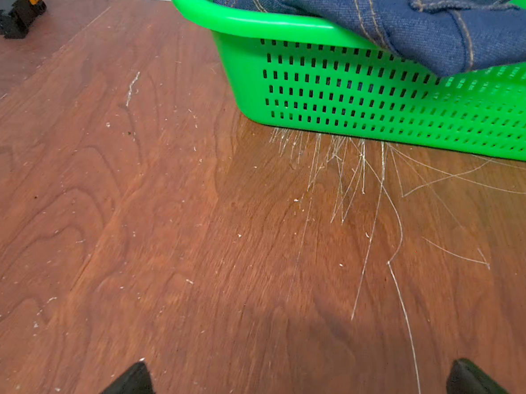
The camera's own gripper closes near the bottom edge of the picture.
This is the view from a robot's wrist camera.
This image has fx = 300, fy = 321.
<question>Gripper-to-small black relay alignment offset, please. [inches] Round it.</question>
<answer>Left by 12 in, then up by 5 in</answer>
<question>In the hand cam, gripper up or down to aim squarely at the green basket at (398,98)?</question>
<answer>Up</answer>
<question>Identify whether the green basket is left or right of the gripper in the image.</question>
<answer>Right</answer>
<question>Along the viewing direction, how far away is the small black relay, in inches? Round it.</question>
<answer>About 12 in</answer>
